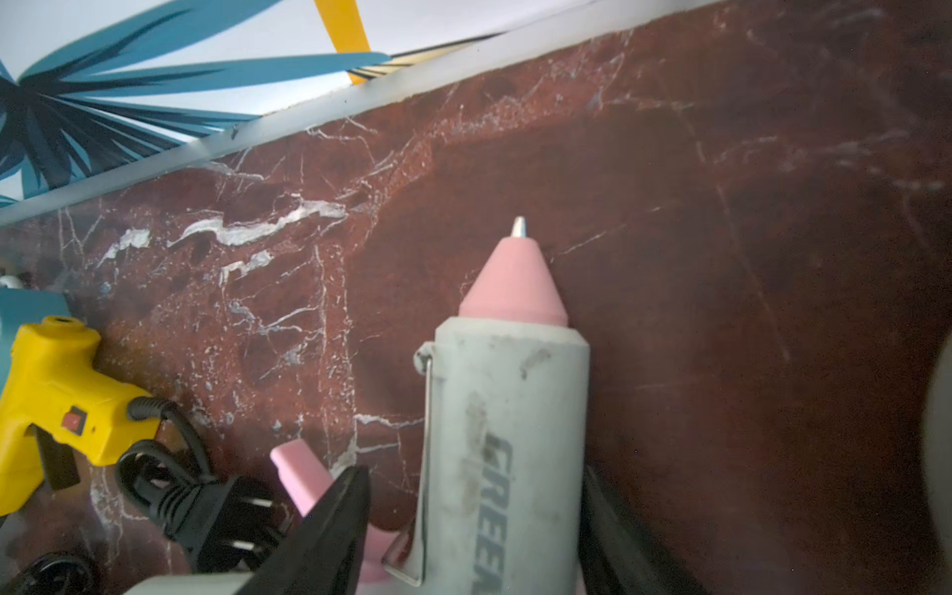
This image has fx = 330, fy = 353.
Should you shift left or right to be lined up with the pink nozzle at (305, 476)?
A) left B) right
A

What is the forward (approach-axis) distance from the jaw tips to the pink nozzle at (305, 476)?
0.007 metres

